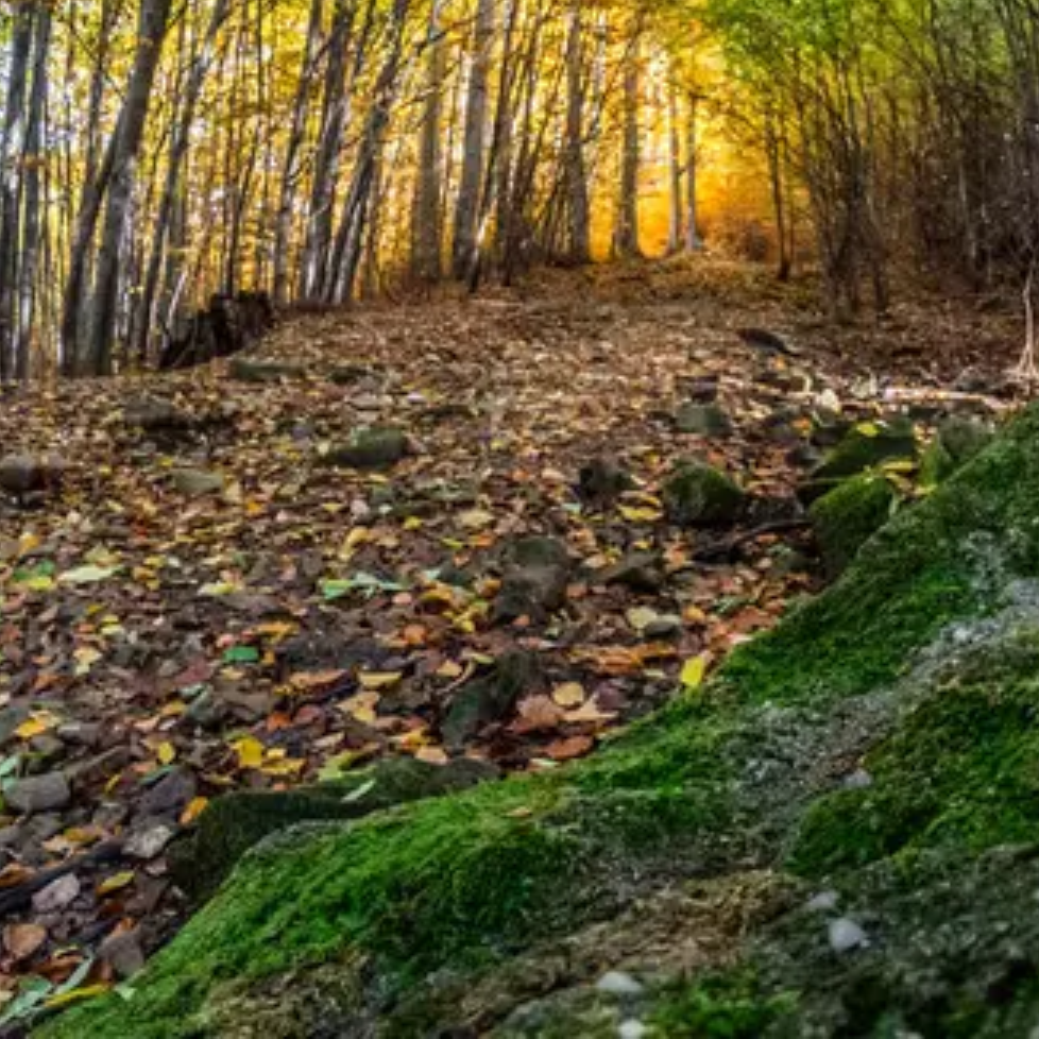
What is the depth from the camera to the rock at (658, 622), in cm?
354.4
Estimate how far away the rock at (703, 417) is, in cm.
563.7
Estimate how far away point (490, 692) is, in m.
3.184
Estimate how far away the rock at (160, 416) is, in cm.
644.9
